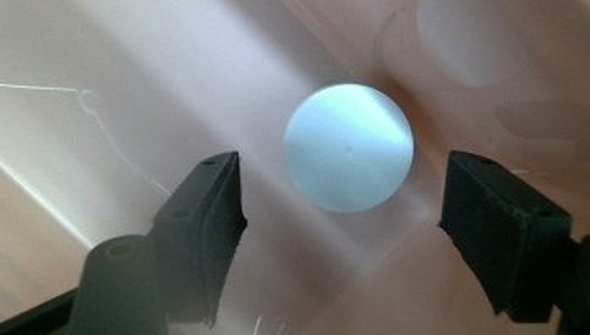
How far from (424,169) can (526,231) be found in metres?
0.10

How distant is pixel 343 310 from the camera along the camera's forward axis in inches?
7.12

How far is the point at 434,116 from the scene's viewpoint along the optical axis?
16.1cm

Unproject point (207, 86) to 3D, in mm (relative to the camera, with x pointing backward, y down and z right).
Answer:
(-164, -36, -39)

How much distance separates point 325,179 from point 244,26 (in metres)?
0.09

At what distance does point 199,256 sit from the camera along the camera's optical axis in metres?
0.07

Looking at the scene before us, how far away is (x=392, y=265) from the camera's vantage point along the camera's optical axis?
17.6cm

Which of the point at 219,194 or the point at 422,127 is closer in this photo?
the point at 219,194

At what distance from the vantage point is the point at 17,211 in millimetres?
168

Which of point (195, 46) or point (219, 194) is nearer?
point (219, 194)

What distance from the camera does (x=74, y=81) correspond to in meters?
0.17

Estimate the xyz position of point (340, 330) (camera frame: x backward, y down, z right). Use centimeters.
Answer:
(-18.3, 8.1, 2.3)

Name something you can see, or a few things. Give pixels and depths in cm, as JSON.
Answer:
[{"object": "round silver disc", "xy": [350, 145], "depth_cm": 11.1}]

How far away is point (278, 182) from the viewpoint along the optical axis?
171mm

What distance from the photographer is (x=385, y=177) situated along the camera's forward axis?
11.2 centimetres

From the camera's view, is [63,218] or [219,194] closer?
[219,194]

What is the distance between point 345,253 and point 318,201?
70 mm

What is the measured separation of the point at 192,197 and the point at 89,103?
0.389ft
